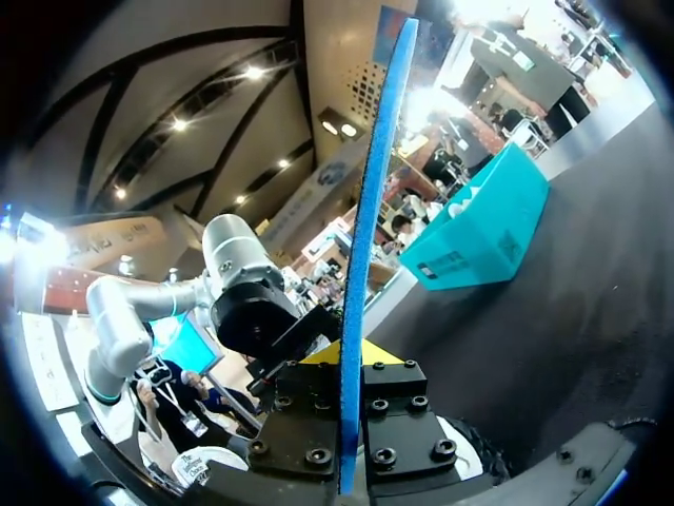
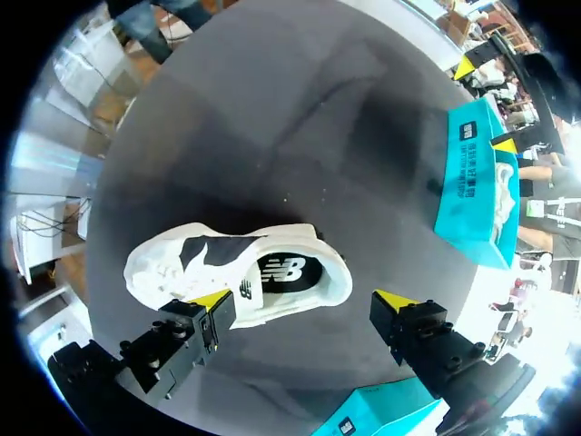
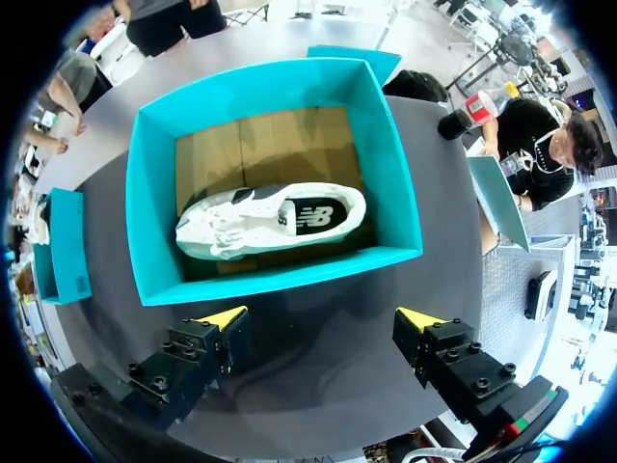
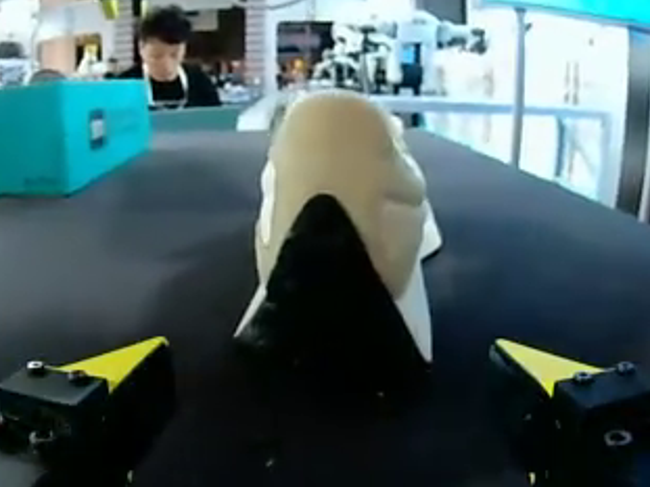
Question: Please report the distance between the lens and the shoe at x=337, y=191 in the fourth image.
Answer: approx. 17cm

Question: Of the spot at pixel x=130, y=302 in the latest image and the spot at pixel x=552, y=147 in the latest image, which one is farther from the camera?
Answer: the spot at pixel x=552, y=147 in the latest image

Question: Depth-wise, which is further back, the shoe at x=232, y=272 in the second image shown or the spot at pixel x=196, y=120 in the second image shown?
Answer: the spot at pixel x=196, y=120 in the second image shown

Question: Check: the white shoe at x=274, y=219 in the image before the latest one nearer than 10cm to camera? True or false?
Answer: false

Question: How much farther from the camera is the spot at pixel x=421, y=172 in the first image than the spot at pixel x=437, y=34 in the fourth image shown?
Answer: 319cm

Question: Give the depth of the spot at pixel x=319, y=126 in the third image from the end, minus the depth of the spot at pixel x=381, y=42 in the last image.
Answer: -268cm

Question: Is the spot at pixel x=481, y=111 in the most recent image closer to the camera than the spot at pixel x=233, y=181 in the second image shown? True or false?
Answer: false

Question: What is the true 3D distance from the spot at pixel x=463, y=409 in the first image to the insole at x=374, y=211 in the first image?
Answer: approx. 24cm

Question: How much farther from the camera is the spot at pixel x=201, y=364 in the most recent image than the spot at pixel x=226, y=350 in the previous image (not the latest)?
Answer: 13cm

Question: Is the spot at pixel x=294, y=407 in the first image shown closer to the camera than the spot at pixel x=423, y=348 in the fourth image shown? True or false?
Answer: true

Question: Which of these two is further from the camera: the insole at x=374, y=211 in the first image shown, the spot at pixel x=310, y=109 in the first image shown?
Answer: the spot at pixel x=310, y=109 in the first image shown

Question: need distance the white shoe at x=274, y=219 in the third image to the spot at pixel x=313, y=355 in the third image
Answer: approx. 28cm

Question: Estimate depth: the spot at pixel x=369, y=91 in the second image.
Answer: approx. 29cm

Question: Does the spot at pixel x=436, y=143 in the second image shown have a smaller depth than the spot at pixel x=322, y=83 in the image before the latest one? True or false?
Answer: false

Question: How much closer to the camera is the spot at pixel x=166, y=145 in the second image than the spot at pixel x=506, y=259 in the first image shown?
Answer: 8cm

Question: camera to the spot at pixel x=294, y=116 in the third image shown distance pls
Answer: approx. 34cm

